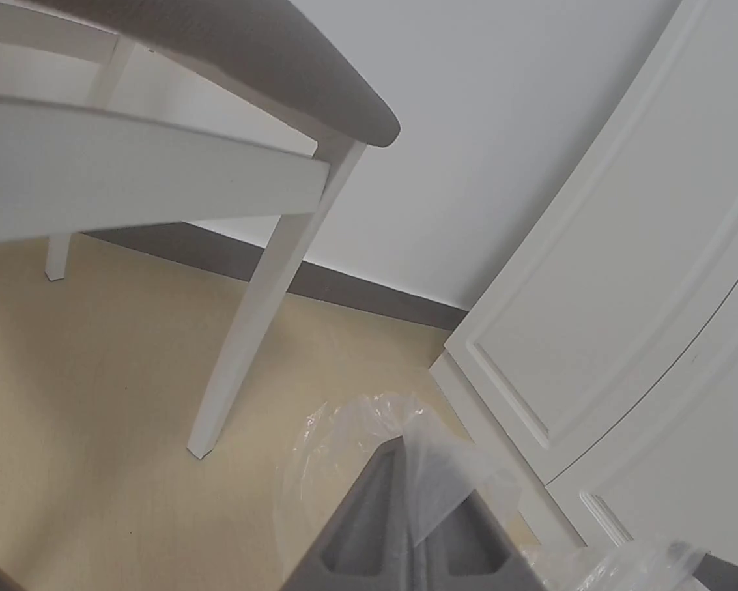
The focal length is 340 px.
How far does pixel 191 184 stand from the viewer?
13.0 cm

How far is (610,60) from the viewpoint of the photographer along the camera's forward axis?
0.648m

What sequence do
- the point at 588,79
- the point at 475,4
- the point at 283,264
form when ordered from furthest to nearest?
the point at 588,79
the point at 475,4
the point at 283,264

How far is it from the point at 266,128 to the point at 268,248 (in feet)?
1.344

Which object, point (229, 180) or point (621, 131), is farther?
point (621, 131)

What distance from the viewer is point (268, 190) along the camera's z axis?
0.182m

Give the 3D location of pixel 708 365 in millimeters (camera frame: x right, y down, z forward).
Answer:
(506, 118, 353)

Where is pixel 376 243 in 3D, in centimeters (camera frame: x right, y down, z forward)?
(1.8, -12.5, 80.7)

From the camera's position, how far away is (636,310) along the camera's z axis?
0.467 meters

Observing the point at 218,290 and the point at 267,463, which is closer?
the point at 267,463

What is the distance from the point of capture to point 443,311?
105.1cm

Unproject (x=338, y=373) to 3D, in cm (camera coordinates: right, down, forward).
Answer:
(-6.2, 15.6, 67.0)

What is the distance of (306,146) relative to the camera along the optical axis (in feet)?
1.997

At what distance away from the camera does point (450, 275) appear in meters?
0.965

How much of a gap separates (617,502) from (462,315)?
74.5cm

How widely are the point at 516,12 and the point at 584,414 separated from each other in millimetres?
829

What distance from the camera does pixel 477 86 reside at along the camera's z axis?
62.9cm

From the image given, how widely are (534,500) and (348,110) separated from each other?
70.4 cm

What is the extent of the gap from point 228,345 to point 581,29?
39.08 inches

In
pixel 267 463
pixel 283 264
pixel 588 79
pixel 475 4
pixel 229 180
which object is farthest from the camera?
pixel 588 79

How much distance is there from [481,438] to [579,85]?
0.921 meters

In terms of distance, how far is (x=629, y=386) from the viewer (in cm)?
45.1

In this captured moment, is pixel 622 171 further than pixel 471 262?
No
